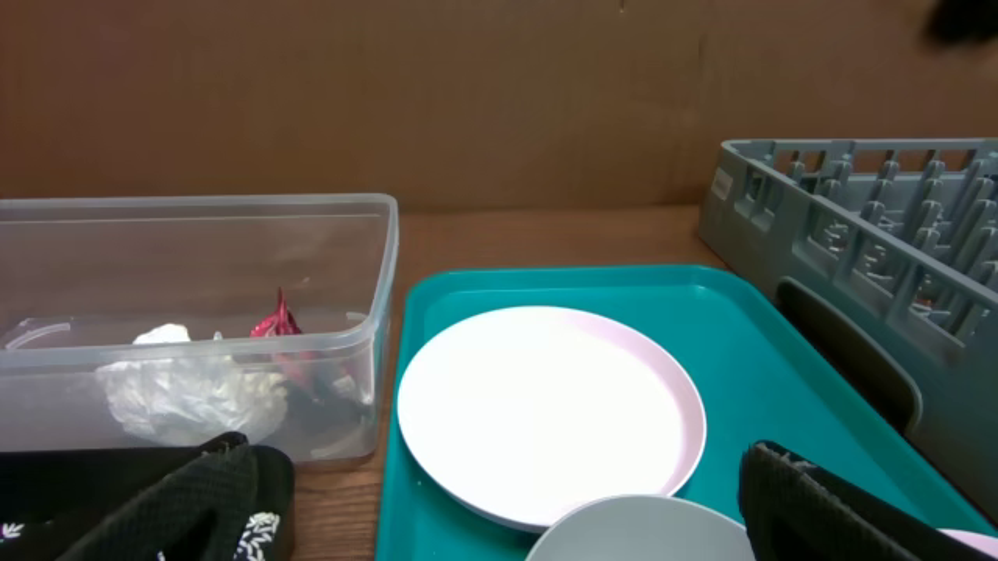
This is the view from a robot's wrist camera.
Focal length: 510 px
Measured only along the gripper's pointing direction, how far away from the fingertips is the plate located at (x=552, y=419)?
(A) 17.6 cm
(B) 28.9 cm
(C) 10.7 cm
(D) 47.4 cm
(A) 17.6 cm
Tool tip moves 20 cm along its heading. Still short of the white tissue wad located at (x=181, y=399) afterwards?
(A) Yes
(B) No
(B) No
Lateral offset direction of the white tissue wad located at (x=181, y=399) relative to the TCP: left or right?
(A) left
(B) right
(A) left
With respect to the gripper, is the plate located at (x=552, y=419) located on the left or on the right?
(A) right
(B) left
(A) right
